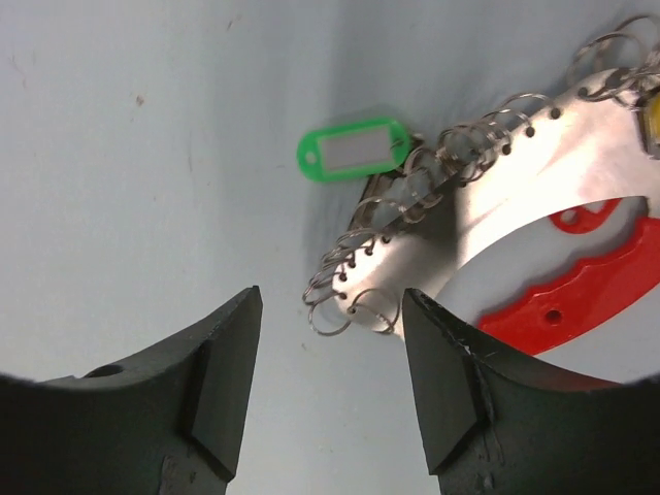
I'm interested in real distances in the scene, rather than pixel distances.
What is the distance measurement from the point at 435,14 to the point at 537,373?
13.7 centimetres

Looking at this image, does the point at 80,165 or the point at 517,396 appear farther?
the point at 80,165

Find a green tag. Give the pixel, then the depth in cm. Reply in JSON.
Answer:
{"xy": [351, 153], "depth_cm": 17.5}

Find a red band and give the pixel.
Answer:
(578, 289)

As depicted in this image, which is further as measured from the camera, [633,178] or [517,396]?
[633,178]

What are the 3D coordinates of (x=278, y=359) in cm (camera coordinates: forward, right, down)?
(22.3, -3.1, 6.0)

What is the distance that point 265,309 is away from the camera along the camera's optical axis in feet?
0.700

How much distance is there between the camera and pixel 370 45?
6.27 inches

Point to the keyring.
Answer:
[485, 196]

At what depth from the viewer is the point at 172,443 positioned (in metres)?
0.069

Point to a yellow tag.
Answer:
(652, 119)

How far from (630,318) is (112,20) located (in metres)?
0.264

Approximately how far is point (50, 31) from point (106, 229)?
9.7 cm

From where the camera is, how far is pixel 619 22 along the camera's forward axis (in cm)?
13.9

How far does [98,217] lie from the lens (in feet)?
0.716

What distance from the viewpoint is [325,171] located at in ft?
0.590

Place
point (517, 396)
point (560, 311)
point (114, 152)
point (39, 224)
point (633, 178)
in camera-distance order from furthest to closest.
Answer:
point (39, 224), point (114, 152), point (560, 311), point (633, 178), point (517, 396)

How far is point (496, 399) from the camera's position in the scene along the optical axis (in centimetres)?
6.4

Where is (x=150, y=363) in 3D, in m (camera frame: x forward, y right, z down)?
(0.080, -0.037, 0.022)

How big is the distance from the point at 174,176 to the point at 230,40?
2.73 inches

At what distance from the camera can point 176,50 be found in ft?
0.582
